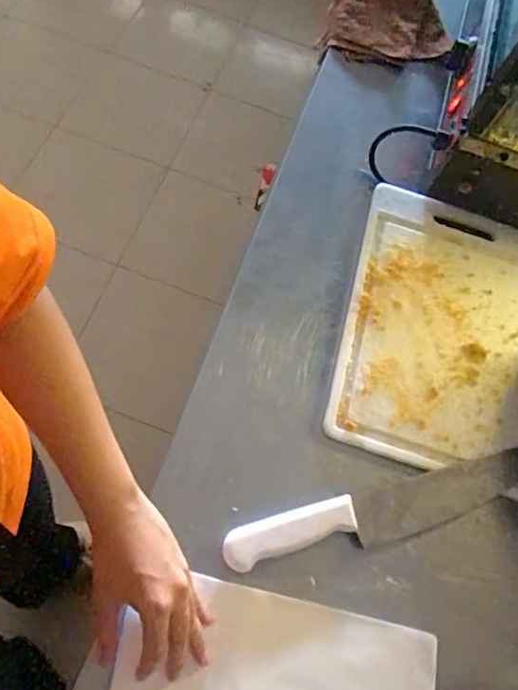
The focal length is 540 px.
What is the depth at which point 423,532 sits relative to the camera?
1.811 feet

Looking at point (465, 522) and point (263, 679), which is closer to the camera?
point (263, 679)

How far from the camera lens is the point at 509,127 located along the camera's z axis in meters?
0.588

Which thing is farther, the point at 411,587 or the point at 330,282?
the point at 330,282

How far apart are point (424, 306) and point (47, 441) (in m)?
0.440

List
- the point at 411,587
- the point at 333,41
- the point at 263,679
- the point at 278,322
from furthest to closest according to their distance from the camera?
the point at 333,41 > the point at 278,322 > the point at 411,587 > the point at 263,679

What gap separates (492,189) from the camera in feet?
2.174

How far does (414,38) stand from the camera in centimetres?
79.9

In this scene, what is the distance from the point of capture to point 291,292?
63.3 cm

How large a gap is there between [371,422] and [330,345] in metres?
0.096

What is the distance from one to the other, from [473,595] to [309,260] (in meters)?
0.379

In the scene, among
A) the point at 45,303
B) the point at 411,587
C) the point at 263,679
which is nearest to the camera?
the point at 45,303

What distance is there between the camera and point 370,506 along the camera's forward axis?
546 millimetres

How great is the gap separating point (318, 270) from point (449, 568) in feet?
1.102

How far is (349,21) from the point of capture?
81.1 cm

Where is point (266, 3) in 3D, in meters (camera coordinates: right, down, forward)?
(0.013, -0.566, 0.849)

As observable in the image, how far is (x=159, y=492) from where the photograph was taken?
52.3 cm

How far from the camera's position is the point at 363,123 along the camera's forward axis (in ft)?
2.531

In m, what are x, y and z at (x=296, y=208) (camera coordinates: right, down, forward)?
(0.048, -0.176, 0.683)

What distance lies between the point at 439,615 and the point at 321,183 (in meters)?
0.505

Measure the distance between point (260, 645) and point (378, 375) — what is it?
283 millimetres

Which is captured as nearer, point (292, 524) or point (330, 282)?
point (292, 524)

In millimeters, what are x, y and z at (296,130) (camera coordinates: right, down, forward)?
(52, -298, 728)
